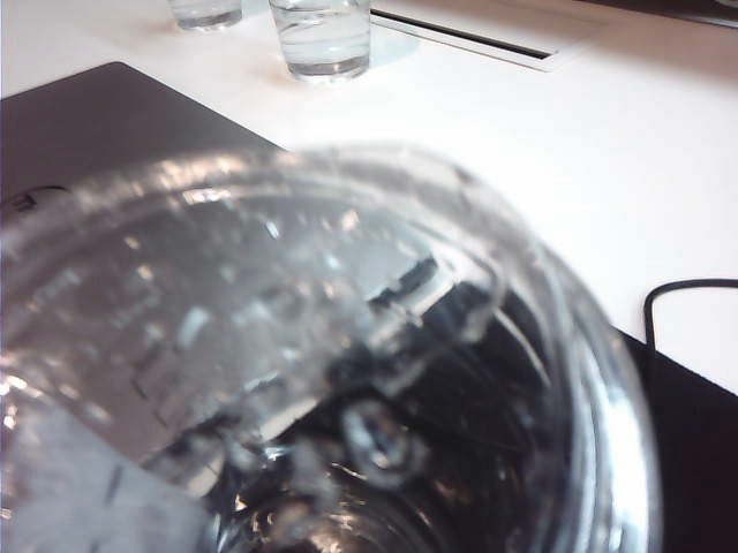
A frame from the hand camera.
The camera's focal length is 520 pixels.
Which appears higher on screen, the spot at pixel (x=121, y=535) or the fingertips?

The fingertips

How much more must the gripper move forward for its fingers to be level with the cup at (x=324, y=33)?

334 millimeters

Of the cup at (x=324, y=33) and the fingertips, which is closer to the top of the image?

The cup at (x=324, y=33)

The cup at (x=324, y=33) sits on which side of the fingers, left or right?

Left

